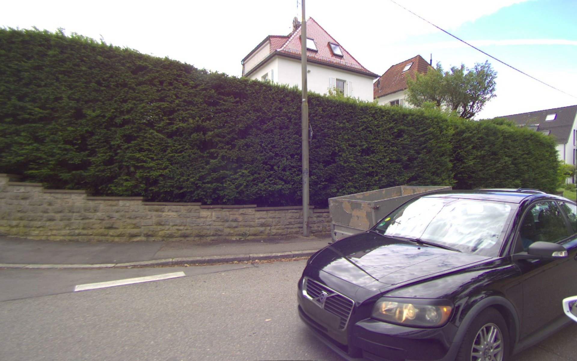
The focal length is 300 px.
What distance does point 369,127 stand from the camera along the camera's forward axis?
29.2 ft

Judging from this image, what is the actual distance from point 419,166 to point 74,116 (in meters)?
10.1

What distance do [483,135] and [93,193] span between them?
14.1m

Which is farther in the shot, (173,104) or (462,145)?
(462,145)

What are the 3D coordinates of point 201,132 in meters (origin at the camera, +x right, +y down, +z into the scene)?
(-2.47, -1.34, 8.19)

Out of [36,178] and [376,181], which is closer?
[36,178]

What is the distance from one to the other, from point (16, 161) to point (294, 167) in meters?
6.46

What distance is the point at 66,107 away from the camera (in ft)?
20.8

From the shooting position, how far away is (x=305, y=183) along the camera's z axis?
7619 mm

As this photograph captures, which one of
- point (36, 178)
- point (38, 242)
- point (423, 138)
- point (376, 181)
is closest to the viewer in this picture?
point (38, 242)

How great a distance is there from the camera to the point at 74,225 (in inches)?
259

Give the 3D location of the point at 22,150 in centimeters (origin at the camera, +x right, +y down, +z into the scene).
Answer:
(-582, -67, 641)

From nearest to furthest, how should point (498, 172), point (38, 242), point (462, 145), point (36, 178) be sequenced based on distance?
1. point (38, 242)
2. point (36, 178)
3. point (462, 145)
4. point (498, 172)

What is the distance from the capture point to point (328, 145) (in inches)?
322

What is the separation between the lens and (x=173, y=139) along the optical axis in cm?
678

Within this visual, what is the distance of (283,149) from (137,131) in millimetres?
3567

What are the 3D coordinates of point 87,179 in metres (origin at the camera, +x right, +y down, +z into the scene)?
(-4.64, -0.08, 6.75)

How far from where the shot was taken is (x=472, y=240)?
3.73 metres

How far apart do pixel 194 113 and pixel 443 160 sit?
8703 millimetres

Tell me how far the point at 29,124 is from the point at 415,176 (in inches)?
423

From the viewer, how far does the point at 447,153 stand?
1261 cm

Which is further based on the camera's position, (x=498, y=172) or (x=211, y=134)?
(x=498, y=172)

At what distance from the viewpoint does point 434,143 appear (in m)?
10.5
